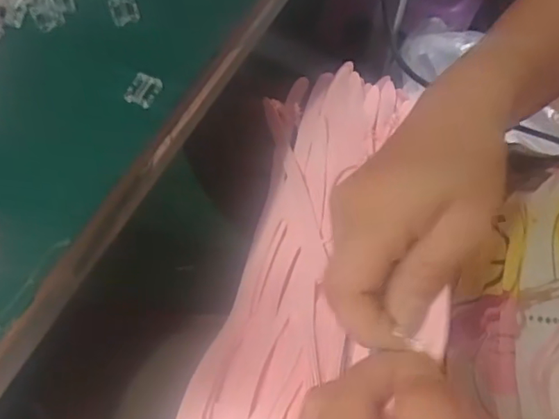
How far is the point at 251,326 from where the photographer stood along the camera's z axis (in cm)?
40.4

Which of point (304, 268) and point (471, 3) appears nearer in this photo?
point (304, 268)

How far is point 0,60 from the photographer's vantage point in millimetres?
330

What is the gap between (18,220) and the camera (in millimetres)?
286

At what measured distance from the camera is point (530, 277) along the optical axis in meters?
0.260

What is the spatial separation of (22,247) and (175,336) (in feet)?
0.553

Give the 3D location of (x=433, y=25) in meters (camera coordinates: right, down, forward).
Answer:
(0.259, -0.309, 0.902)

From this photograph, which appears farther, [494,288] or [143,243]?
[143,243]

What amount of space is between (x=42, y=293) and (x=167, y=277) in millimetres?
321

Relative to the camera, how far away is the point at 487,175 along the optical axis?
0.684ft

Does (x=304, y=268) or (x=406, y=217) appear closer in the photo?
(x=406, y=217)

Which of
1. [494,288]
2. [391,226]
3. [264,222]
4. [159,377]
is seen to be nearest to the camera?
[391,226]

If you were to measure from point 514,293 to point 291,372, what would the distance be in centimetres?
16.5

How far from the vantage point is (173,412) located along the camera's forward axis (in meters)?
0.410

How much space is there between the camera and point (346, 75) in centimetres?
47.6

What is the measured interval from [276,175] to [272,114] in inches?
2.12

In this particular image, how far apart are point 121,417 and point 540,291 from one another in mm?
307

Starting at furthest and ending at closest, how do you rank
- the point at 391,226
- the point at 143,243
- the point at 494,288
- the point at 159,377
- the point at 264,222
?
the point at 143,243 > the point at 264,222 > the point at 159,377 > the point at 494,288 > the point at 391,226

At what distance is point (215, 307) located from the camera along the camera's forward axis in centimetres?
59.8

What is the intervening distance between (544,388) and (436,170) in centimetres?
11.0

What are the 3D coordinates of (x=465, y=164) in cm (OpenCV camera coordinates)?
(7.3, -1.8, 21.0)

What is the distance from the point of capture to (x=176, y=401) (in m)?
0.412

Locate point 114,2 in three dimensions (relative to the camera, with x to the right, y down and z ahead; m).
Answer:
(-0.101, -0.127, 0.337)
